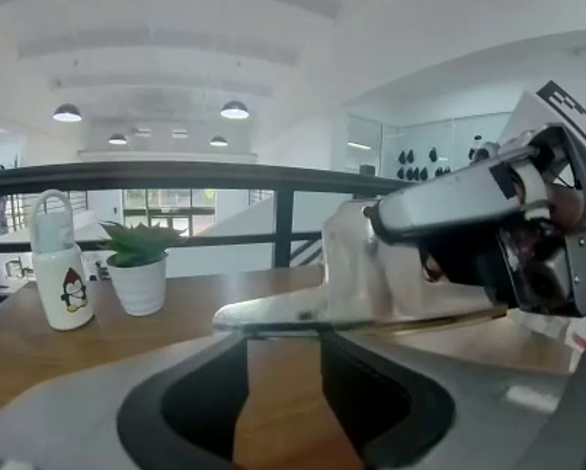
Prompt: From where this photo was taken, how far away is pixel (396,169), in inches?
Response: Approximately 159.8 inches

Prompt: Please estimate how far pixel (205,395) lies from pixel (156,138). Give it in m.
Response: Approximately 6.109 meters

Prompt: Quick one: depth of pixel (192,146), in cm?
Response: Approximately 491.1 centimeters

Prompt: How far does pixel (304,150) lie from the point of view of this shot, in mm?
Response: Approximately 3819 millimeters

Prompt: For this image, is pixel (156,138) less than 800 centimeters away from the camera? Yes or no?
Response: Yes

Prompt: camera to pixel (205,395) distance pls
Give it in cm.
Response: Approximately 6.4 centimeters

